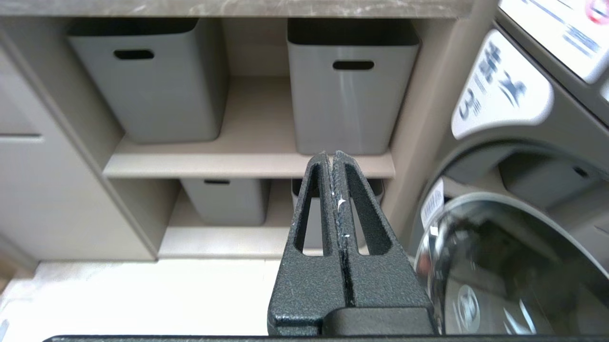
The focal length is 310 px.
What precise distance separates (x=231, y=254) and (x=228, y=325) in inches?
8.72

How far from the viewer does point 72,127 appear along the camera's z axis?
0.660 m

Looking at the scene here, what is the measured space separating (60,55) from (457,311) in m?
0.858

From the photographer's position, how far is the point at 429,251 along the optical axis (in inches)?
21.58

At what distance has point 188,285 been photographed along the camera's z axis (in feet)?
3.331

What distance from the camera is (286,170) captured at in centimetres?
76.6

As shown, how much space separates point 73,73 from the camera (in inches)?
25.90

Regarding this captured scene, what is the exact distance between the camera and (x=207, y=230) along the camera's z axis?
1.116 meters

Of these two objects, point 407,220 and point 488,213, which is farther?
point 407,220

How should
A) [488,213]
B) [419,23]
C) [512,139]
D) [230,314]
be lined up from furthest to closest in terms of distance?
[230,314] > [419,23] > [488,213] > [512,139]

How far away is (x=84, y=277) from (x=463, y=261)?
1.150 metres

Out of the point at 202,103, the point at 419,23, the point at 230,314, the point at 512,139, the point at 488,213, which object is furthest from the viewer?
the point at 230,314

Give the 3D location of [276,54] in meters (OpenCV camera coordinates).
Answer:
(-0.090, -0.370, 1.001)

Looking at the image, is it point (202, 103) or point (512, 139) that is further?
point (202, 103)

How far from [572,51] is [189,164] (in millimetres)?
739

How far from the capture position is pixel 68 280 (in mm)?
1030

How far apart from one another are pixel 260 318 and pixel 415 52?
0.840 m

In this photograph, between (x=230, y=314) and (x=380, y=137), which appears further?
(x=230, y=314)

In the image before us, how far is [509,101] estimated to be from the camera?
1.114 ft

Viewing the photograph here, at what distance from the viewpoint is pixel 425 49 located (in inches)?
22.45

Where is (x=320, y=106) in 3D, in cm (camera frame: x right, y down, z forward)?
(3.3, -13.7, 67.6)

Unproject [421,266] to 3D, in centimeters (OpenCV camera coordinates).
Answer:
(21.4, 17.8, 57.3)

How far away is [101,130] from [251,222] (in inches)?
21.43
